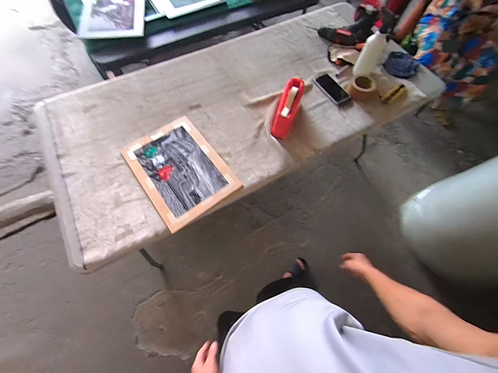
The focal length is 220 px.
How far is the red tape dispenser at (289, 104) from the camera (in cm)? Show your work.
Edges: (299, 78), (277, 139)
True span ≈ 24.3 cm
Span in pixels = √((299 - 277)² + (139 - 78)²) = 65 px
Distance = focal length × true span / span in pixels = 220 × 24.3 / 65 = 82.2 cm
